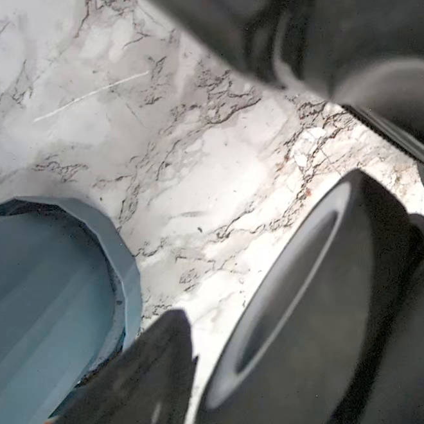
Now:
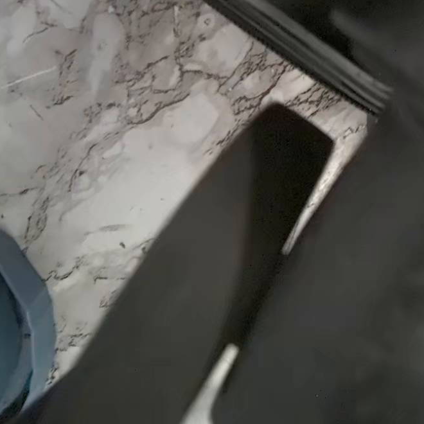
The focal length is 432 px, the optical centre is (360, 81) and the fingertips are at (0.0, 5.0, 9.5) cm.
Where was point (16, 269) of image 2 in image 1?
[113, 246]
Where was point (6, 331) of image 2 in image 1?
[103, 298]
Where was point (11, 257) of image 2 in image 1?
[109, 235]
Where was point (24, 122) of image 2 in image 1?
[121, 118]
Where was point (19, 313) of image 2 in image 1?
[114, 284]
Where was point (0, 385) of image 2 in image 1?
[97, 344]
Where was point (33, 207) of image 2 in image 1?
[126, 192]
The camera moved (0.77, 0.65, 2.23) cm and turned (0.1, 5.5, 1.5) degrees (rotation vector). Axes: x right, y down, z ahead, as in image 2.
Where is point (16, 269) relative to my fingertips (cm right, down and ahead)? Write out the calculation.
Match in image 1: (113, 246)
Lens distortion: small
With the camera's turn undone = (113, 246) rotated by (-0.1, -5.5, -1.5) degrees = (59, 265)
Parallax in x = 59 - 16 = 43 px
Pixels from centre = 59 - 360 = -301 px
Depth = (focal length * move right - pixels from centre * move ahead) / parallax = (432 * 0.77 - (-301) * 2.23) / 43 = (332.64 - (-671.23)) / 43 = 1003.87 / 43 = 23.3 cm
Right of the camera ≈ -18.6 cm
Down from the camera ≈ 9.5 cm
Offset = (right, down, depth) - fingertips = (-18.6, 9.5, 23.3) - (0.0, 5.0, 9.5) = (-18.6, 4.5, 13.8) cm
Between the fingers? no
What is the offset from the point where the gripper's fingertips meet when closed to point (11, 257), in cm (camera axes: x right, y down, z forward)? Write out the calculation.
Match in image 1: (109, 235)
Lens distortion: small
With the camera's turn undone = (109, 235) rotated by (-0.1, -5.5, -1.5) degrees = (54, 253)
Parallax in x = 54 - 11 = 43 px
Pixels from centre = 54 - 360 = -306 px
Depth = (focal length * move right - pixels from centre * move ahead) / parallax = (432 * 0.77 - (-306) * 2.23) / 43 = (332.64 - (-682.38)) / 43 = 1015.02 / 43 = 23.6 cm
Right of the camera ≈ -19.1 cm
Down from the camera ≈ 9.1 cm
Offset = (right, down, depth) - fingertips = (-19.1, 9.1, 23.6) - (0.0, 5.0, 9.5) = (-19.1, 4.1, 14.1) cm
Between the fingers? no
